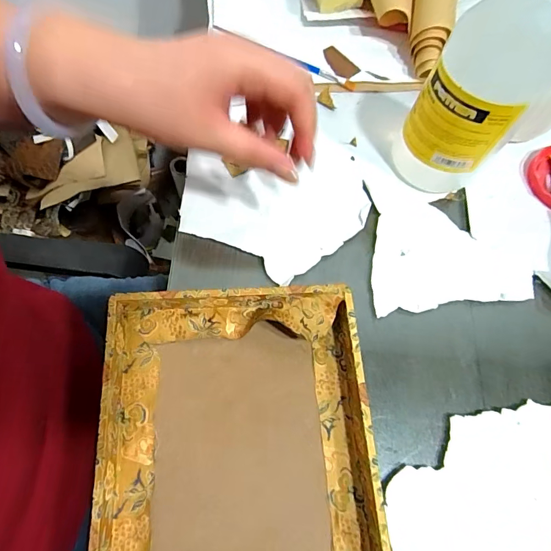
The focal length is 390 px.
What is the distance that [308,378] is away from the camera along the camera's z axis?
0.947ft

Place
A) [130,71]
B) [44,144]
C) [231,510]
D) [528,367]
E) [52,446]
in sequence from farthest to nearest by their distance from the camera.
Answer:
[44,144], [528,367], [52,446], [231,510], [130,71]

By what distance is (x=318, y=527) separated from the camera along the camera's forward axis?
25.0 centimetres

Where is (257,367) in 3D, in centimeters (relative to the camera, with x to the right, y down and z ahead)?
(-1.4, 6.8, 28.9)

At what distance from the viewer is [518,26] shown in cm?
25.5

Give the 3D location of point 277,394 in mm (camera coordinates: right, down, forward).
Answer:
(1, 85, 283)

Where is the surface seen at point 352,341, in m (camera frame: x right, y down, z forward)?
(0.053, 0.046, 0.276)

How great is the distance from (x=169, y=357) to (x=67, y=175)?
554 millimetres

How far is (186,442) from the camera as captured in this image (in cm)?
26.5

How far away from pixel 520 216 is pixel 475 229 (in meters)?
0.04

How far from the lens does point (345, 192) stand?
35.6 cm

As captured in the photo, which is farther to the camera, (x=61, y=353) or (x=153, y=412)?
(x=61, y=353)

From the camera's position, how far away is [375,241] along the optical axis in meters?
0.34

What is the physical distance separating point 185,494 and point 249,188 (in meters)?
0.24

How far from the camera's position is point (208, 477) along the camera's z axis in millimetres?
258

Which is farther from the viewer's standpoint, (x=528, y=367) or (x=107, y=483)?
(x=528, y=367)

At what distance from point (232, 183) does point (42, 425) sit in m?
0.25

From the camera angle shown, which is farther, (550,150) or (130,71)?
(550,150)

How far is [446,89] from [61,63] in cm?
24.9

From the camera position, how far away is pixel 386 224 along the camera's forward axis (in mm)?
348

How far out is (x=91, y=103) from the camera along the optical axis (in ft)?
0.78

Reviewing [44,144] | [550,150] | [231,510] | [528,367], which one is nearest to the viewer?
[231,510]

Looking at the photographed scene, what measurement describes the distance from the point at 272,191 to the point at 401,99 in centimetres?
16.0
